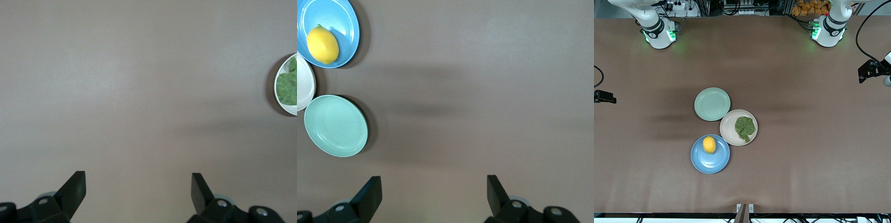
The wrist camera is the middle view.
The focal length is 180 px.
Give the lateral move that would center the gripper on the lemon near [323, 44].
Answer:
left 28.1 cm
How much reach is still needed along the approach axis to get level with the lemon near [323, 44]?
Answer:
28.8 cm
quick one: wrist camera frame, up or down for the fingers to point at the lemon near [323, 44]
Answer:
up
